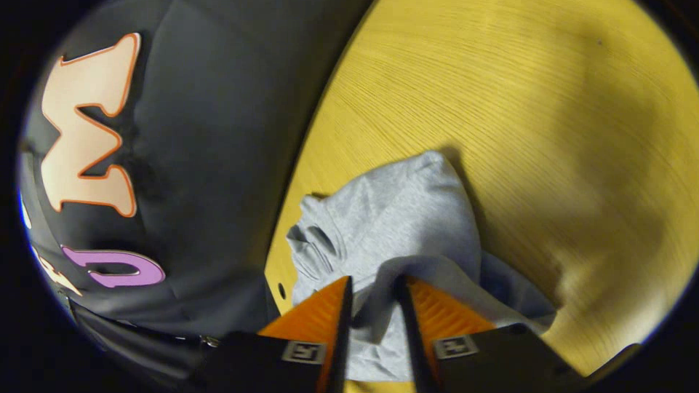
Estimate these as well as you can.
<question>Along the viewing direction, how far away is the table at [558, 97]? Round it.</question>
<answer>Depth: 10 cm.</answer>
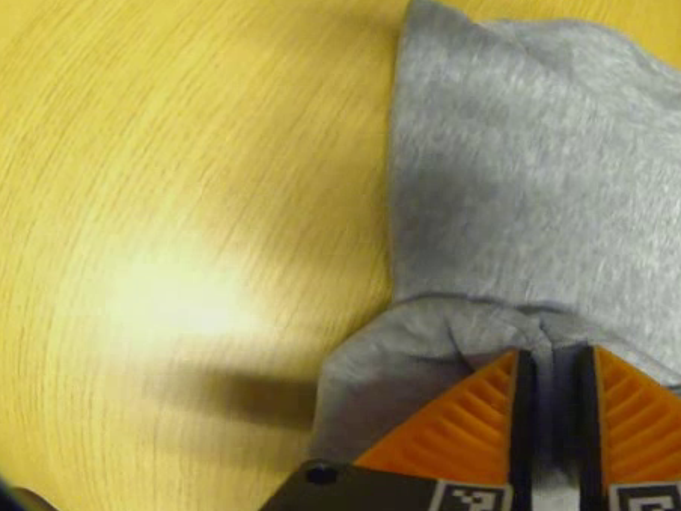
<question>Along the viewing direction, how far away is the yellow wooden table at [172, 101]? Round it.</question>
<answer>Depth: 17 cm.</answer>
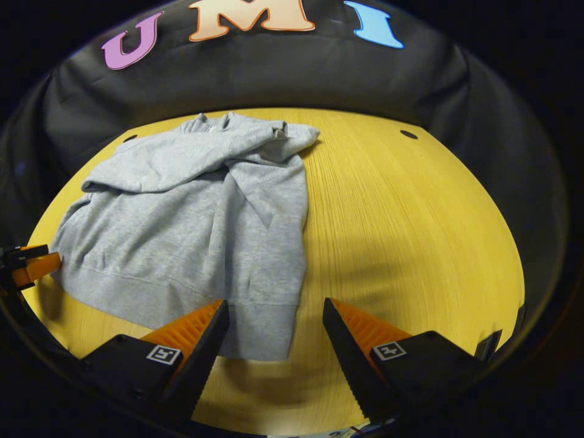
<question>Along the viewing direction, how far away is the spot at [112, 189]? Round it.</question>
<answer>Depth: 22 cm.</answer>
